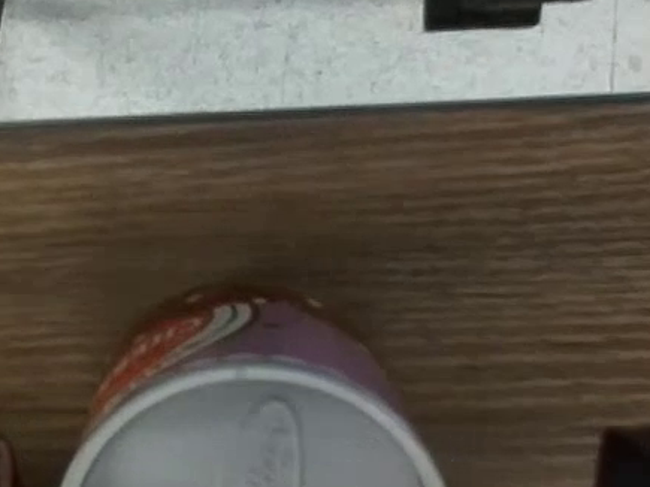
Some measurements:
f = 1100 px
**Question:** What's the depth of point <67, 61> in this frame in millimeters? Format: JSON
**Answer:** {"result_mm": 924}

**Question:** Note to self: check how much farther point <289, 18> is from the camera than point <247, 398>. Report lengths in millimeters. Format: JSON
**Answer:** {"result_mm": 763}

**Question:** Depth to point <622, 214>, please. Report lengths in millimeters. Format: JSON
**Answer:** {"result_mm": 238}

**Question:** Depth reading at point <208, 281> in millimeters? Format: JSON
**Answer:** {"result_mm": 234}

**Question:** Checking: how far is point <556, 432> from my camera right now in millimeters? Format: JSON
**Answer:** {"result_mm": 247}

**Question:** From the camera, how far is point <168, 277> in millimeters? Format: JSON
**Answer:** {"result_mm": 232}

